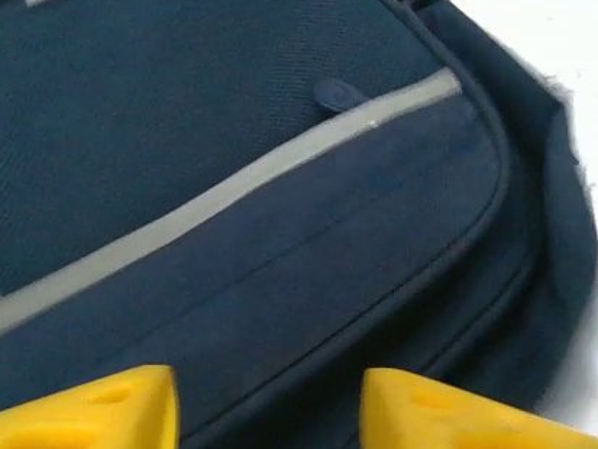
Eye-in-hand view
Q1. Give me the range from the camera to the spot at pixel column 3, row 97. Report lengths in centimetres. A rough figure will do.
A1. That's 18 centimeters.

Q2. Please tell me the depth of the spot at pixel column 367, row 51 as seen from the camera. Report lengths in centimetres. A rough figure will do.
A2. Depth: 23 centimeters.

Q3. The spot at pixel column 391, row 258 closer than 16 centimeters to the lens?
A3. No.

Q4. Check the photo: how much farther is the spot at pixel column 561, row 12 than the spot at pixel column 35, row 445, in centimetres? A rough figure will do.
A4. It's 41 centimeters deeper.

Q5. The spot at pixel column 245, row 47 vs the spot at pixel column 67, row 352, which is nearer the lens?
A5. The spot at pixel column 67, row 352.

